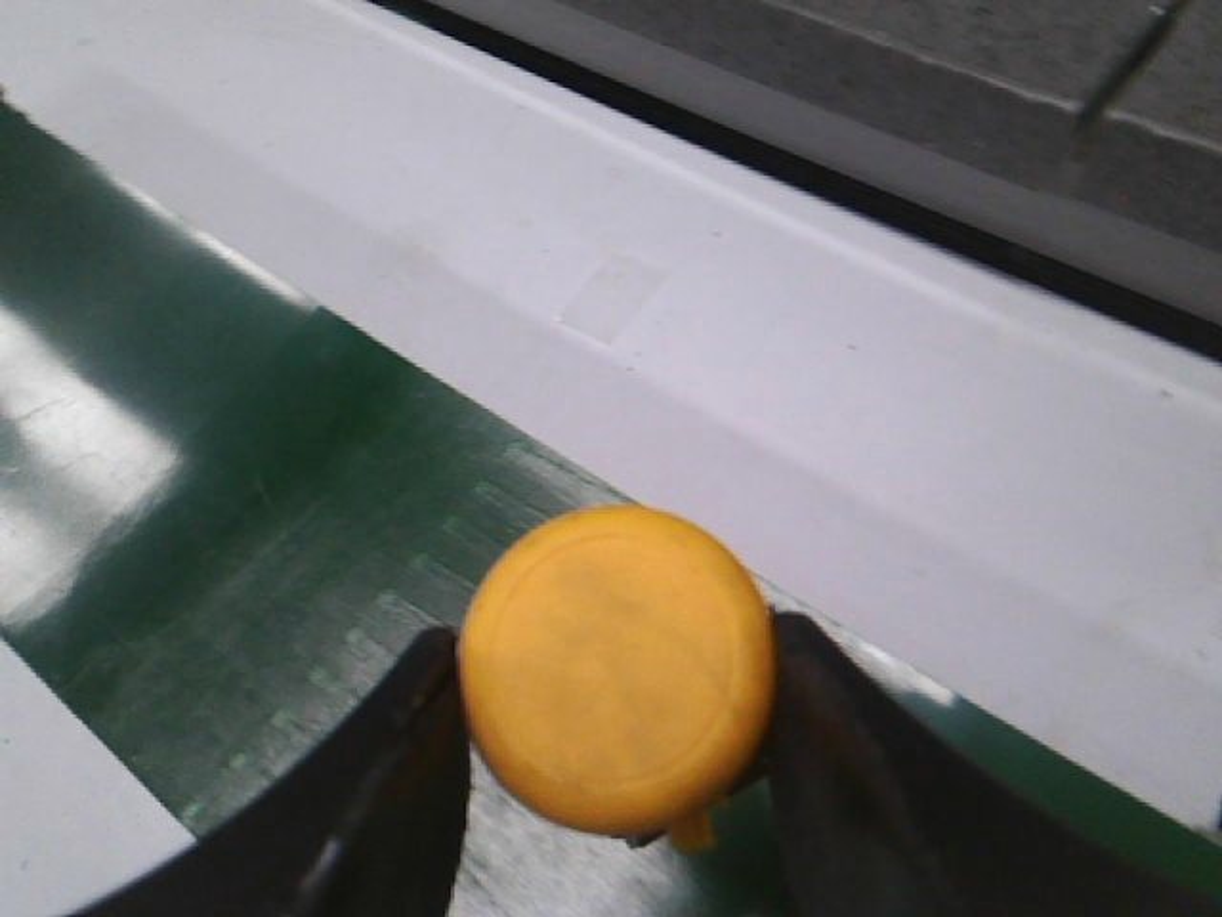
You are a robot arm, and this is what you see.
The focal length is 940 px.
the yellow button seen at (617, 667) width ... 34 mm
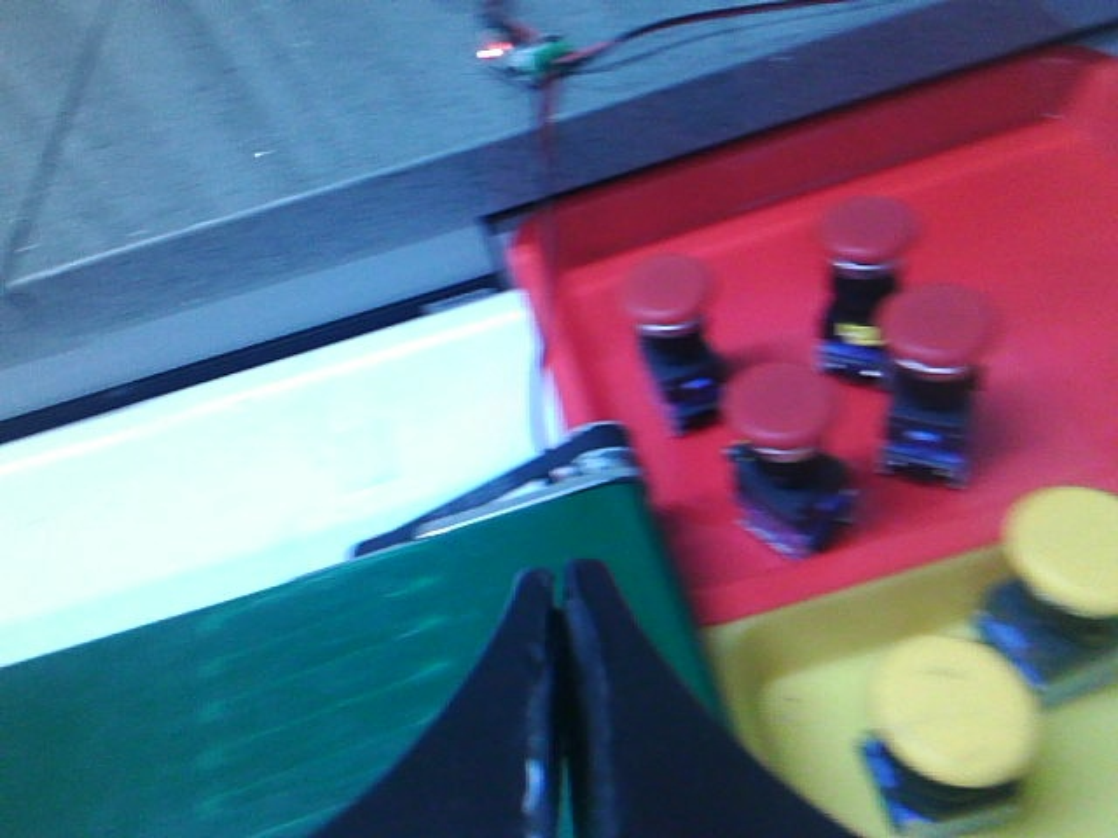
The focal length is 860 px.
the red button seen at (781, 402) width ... 34 mm
